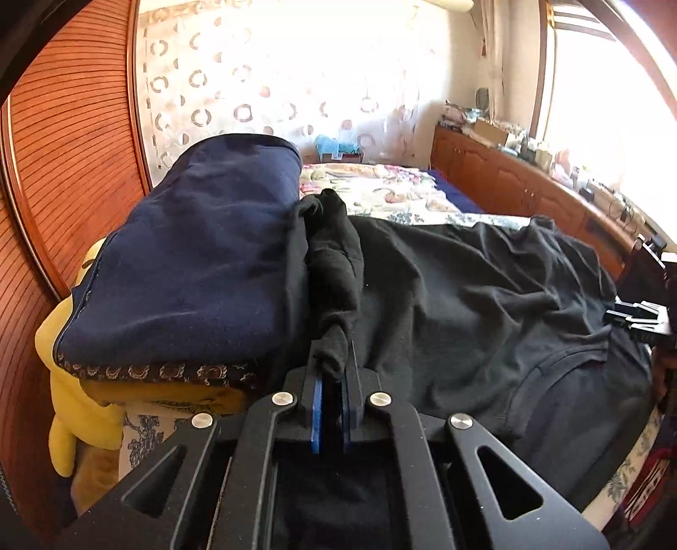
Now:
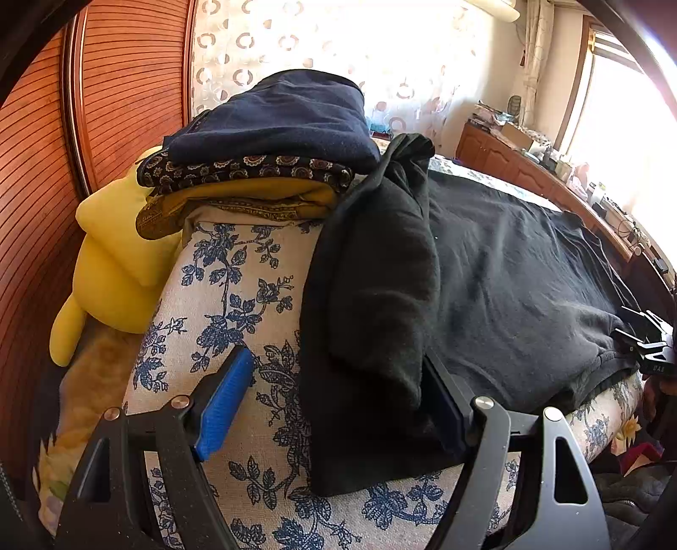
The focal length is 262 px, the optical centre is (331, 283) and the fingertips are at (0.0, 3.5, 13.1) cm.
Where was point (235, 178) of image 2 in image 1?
[133, 382]
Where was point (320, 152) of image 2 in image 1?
[203, 355]
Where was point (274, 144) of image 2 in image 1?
[149, 350]
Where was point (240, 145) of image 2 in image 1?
[119, 352]
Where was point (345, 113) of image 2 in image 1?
[256, 217]
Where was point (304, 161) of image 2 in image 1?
[191, 371]
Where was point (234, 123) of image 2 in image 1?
[120, 288]
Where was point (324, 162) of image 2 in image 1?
[215, 369]
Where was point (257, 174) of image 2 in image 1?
[151, 381]
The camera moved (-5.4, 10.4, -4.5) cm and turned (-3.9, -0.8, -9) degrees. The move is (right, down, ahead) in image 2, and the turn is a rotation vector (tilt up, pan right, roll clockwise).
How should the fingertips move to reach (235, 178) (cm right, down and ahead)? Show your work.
Match in image 1: (133, 382)
Lens distortion: too large to triangulate
Depth ~ 16.1 cm
Right of the camera ~ -6.7 cm
Down from the camera ~ -7.2 cm
From the fingertips = (right, down, depth) - fingertips = (-6.7, -7.2, 16.1) - (0.0, 3.5, 13.1) = (-6.7, -10.7, 3.0) cm
Between the fingers? no
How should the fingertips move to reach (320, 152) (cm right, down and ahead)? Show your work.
Match in image 1: (203, 355)
Lens distortion: too large to triangulate
Depth ~ 15.7 cm
Right of the camera ~ -0.7 cm
Down from the camera ~ -8.6 cm
From the fingertips = (right, down, depth) - fingertips = (-0.7, -8.6, 15.7) - (0.0, 3.5, 13.1) = (-0.7, -12.1, 2.6) cm
Between the fingers? no
